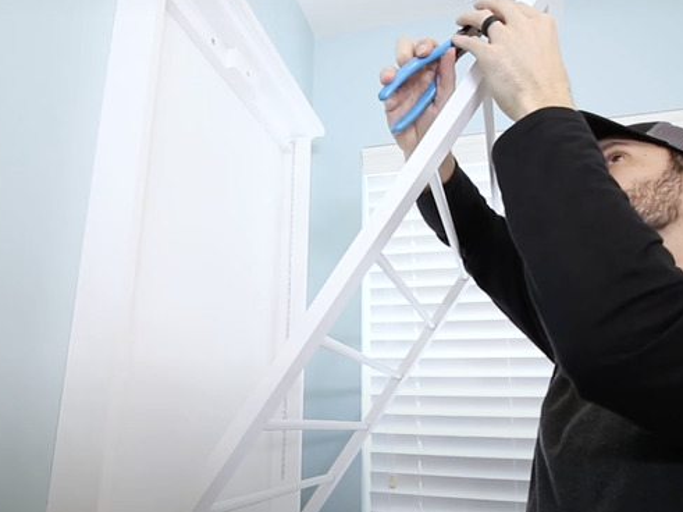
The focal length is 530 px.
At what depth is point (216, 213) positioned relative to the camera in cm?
118

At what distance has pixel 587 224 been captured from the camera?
18.2 inches

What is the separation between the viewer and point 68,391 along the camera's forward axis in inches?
26.5

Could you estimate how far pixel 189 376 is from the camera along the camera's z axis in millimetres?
1039

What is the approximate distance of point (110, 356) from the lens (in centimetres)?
70

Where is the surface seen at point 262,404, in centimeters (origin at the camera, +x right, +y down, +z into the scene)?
(-9, 17, 63)

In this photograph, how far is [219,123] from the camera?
3.99 ft

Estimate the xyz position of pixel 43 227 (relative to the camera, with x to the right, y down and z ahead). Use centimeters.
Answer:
(-39, -4, 69)

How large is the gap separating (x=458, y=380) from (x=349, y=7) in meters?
1.18

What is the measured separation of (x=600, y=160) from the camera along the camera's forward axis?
502 millimetres

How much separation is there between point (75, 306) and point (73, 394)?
0.37ft

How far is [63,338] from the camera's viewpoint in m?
0.69

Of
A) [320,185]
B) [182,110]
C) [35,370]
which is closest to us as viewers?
[35,370]

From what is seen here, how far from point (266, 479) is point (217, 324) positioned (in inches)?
18.3

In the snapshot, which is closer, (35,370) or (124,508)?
(35,370)

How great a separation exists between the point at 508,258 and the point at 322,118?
1030 mm

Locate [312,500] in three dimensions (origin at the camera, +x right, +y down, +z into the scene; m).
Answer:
(-0.07, 0.57, 1.25)

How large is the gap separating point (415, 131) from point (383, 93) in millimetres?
127

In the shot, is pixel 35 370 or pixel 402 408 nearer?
pixel 35 370

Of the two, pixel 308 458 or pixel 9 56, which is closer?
pixel 9 56

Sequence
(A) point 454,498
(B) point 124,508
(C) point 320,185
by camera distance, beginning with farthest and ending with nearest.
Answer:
(C) point 320,185 → (A) point 454,498 → (B) point 124,508

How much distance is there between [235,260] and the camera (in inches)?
49.8

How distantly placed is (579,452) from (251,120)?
109 centimetres
